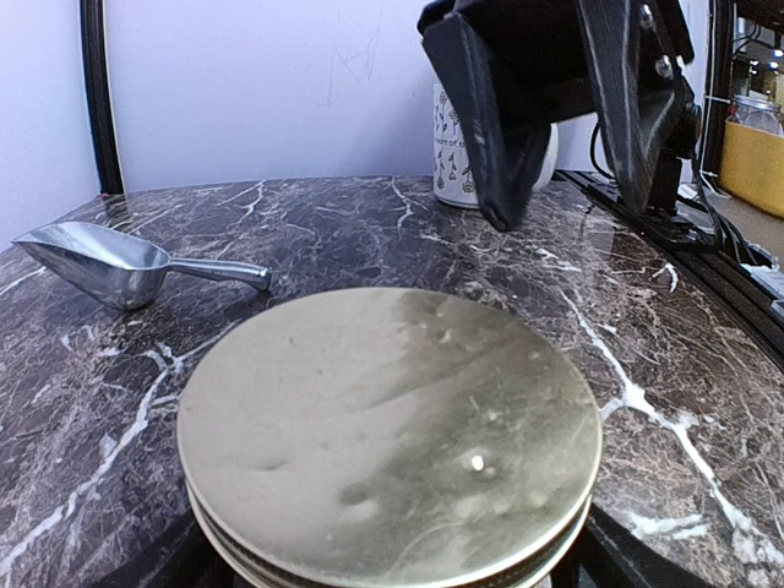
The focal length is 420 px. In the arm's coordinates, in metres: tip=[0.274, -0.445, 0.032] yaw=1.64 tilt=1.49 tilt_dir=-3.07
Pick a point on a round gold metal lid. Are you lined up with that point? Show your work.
Round gold metal lid: at (376, 435)
Going straight down, the gripper lands at: (391, 519)
Gap right in the picture ≈ -0.001 m
Gap up in the picture ≈ -0.007 m, ignoring height (the point only appears above the landing spot because of the viewpoint)
Picture right, in the arm's axes = (cos(yaw), sin(yaw)) = (cos(1.64), sin(1.64)) = (-0.069, 0.998)
Picture up, in the arm's axes = (-sin(yaw), cos(yaw)) = (-0.998, -0.069)
Move = gap right × picture right + gap up × picture up = -0.001 × (-0.069, 0.998) + (-0.007) × (-0.998, -0.069) = (0.007, -0.001) m
Target = tip + move = (0.274, -0.445) + (0.007, -0.001) = (0.281, -0.446) m
Distance to move = √(0.007² + (-0.001)²) = 0.007 m
Lined up (within 0.02 m)? 0.007 < 0.02, so yes
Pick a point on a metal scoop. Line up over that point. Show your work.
Metal scoop: at (118, 268)
Going straight down, the gripper lands at: (391, 519)
Gap right in the picture ≈ -0.151 m
Gap up in the picture ≈ 0.132 m
Picture right, in the arm's axes = (cos(yaw), sin(yaw)) = (cos(1.64), sin(1.64)) = (-0.069, 0.998)
Picture up, in the arm's axes = (-sin(yaw), cos(yaw)) = (-0.998, -0.069)
Move = gap right × picture right + gap up × picture up = -0.151 × (-0.069, 0.998) + 0.132 × (-0.998, -0.069) = (-0.121, -0.160) m
Target = tip + move = (0.274, -0.445) + (-0.121, -0.160) = (0.153, -0.605) m
Distance to move = √((-0.121)² + (-0.160)²) = 0.201 m
Lined up before moving (within 0.02 m)? 0.201 ≥ 0.02, so no
